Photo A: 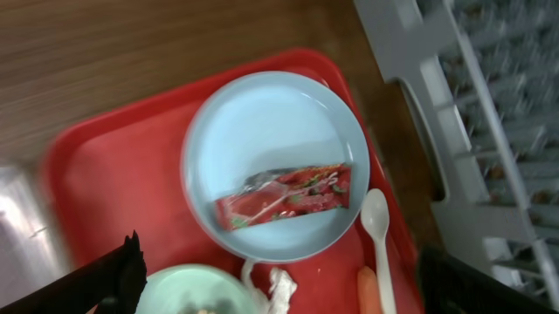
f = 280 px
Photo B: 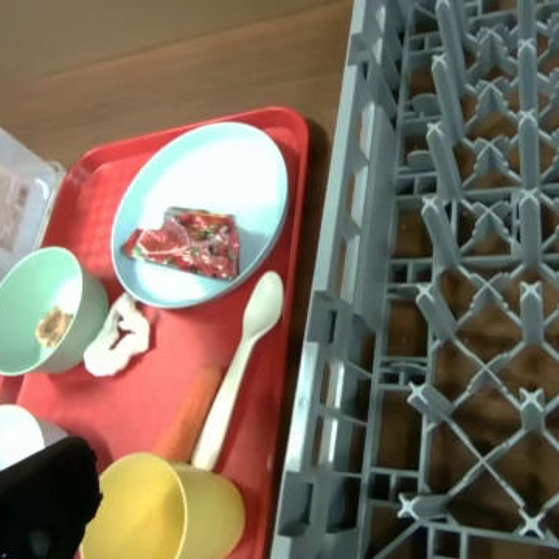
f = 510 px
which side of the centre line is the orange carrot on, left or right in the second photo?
Left.
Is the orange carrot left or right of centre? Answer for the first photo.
Right.
